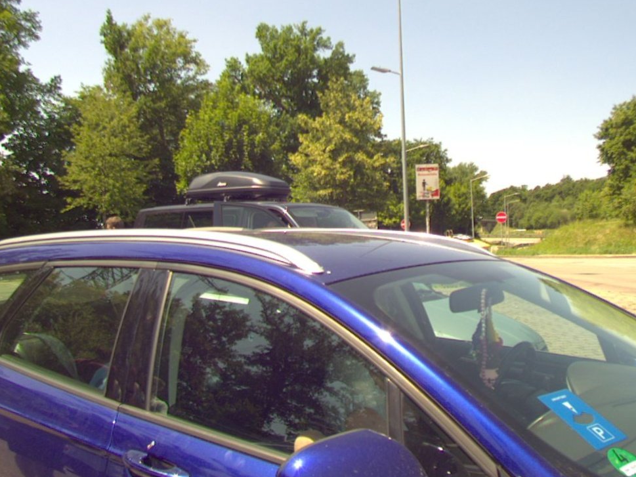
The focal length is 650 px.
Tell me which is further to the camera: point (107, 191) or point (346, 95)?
point (107, 191)

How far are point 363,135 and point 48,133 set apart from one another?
875 inches

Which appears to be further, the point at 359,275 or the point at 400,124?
the point at 400,124

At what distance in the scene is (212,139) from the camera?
34.3 metres

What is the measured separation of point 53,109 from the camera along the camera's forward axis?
4245 cm

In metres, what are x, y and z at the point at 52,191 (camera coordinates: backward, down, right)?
(-37.78, -2.63, -15.47)

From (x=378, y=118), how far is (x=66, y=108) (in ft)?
83.3

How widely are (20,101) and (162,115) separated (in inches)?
394

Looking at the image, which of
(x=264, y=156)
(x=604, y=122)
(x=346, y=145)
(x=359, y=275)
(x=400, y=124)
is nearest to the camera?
(x=359, y=275)

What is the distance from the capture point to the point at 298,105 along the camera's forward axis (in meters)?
70.9

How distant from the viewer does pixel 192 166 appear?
3475 cm

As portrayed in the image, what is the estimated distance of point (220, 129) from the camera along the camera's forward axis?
34.9 metres

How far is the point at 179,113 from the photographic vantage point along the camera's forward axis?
163 feet

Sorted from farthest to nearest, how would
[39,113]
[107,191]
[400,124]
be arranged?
[39,113], [107,191], [400,124]

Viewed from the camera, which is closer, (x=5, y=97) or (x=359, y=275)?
(x=359, y=275)

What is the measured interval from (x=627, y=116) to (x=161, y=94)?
3338cm

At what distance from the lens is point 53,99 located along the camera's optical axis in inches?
1686

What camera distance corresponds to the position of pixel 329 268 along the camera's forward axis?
2.47 m

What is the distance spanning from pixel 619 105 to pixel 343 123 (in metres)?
34.8

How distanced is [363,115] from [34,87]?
90.1 ft

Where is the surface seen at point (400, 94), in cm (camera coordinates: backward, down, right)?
(-2722, -583, 344)

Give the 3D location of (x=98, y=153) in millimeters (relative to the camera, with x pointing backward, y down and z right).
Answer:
(-30664, -3911, -10351)

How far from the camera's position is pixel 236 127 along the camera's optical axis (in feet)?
116
